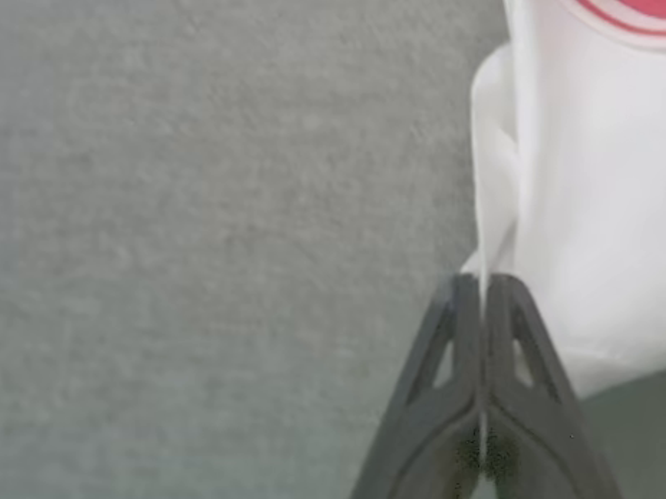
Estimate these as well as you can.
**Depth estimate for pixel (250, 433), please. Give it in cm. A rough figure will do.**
I'd say 13 centimetres.

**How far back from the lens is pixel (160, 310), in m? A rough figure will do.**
Close to 0.14 metres.

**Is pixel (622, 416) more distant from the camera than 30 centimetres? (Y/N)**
N.

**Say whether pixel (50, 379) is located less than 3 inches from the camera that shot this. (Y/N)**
N.

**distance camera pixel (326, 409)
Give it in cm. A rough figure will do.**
13 centimetres from the camera.

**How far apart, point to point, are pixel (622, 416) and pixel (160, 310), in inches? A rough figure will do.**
About 4 inches apart.

